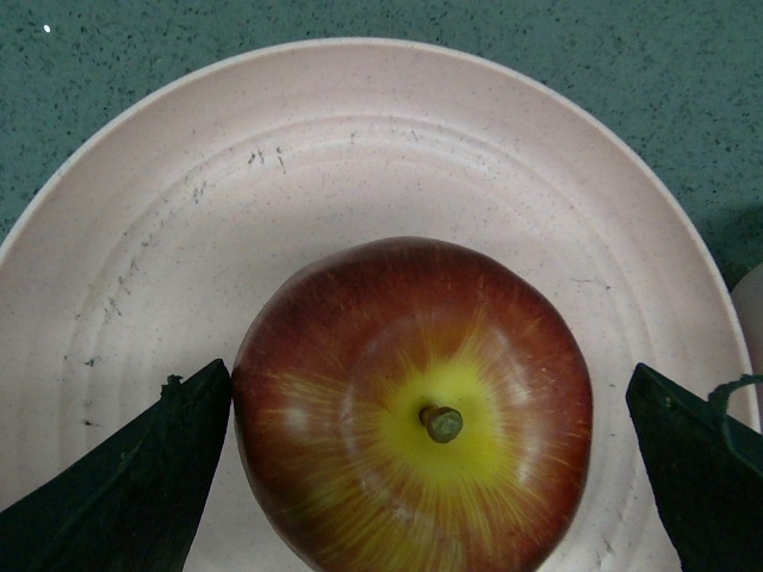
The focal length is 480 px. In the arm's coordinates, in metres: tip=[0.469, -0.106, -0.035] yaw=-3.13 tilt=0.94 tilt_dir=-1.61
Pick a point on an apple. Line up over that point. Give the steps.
Apple: pixel (411, 441)
Going straight down, the gripper lands at: (428, 379)
Gap right in the image ~ -0.006 m
Gap up in the image ~ -0.015 m
Image right, in the arm's axes = (cos(yaw), sin(yaw)) = (cos(-3.13), sin(-3.13)) = (-1.000, -0.012)
Image up, in the arm's axes = (-sin(yaw), cos(yaw)) = (0.012, -1.000)
Move = gap right * image right + gap up * image up = -0.006 * (-1.000, -0.012) + (-0.015) * (0.012, -1.000) = (0.006, 0.015) m
Target = tip + move = (0.469, -0.106) + (0.006, 0.015) = (0.475, -0.091) m
Distance to move = sqrt(0.006**2 + 0.015**2) = 0.016 m
Lined up to begin with (within 0.02 m)? 0.016 < 0.02, so yes
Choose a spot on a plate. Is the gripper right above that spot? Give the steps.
Plate: pixel (358, 143)
Going straight down, the gripper lands at: (428, 379)
Gap right in the image ~ -0.016 m
Gap up in the image ~ 0.090 m
Image right, in the arm's axes = (cos(yaw), sin(yaw)) = (cos(-3.13), sin(-3.13)) = (-1.000, -0.012)
Image up, in the arm's axes = (-sin(yaw), cos(yaw)) = (0.012, -1.000)
Move = gap right * image right + gap up * image up = -0.016 * (-1.000, -0.012) + 0.090 * (0.012, -1.000) = (0.017, -0.090) m
Target = tip + move = (0.469, -0.106) + (0.017, -0.090) = (0.486, -0.196) m
Distance to move = sqrt(0.017**2 + (-0.090)**2) = 0.092 m
Lined up (within 0.02 m)? 0.092 >= 0.02, so no
